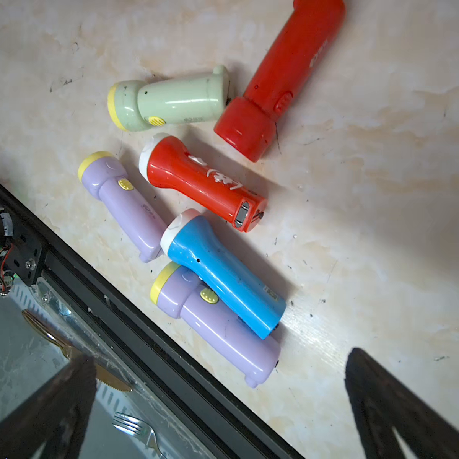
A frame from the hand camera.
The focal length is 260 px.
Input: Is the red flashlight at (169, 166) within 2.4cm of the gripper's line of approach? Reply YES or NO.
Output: NO.
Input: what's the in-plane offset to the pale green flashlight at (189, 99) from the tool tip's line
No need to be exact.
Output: Left: 3cm, then up: 8cm.
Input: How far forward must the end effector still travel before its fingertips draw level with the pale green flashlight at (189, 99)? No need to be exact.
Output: 18cm.
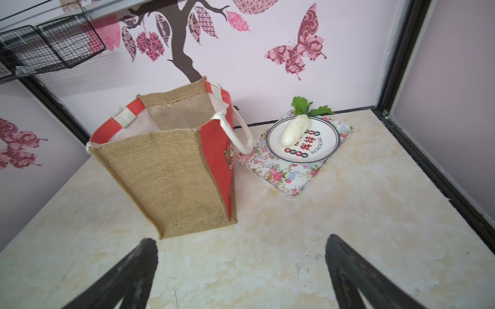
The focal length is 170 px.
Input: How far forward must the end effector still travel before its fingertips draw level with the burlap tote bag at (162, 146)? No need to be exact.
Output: 19cm.
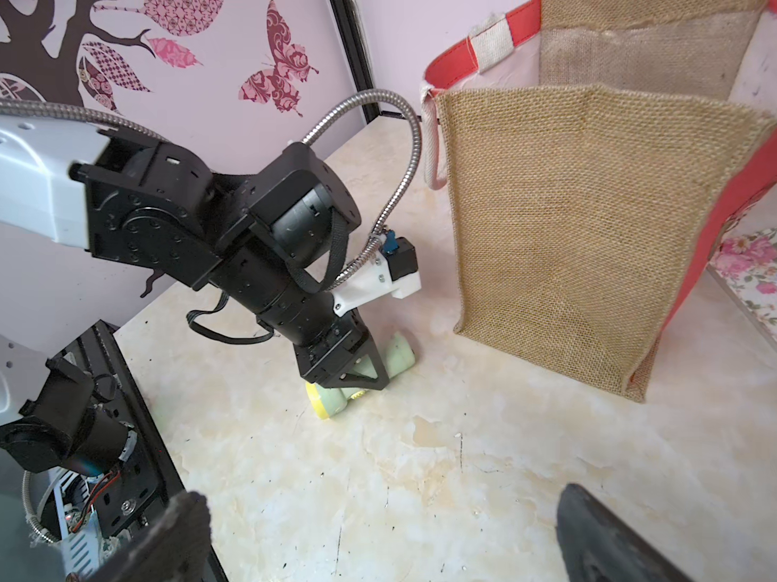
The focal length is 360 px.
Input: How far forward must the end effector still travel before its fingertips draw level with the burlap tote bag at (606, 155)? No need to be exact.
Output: 18cm.
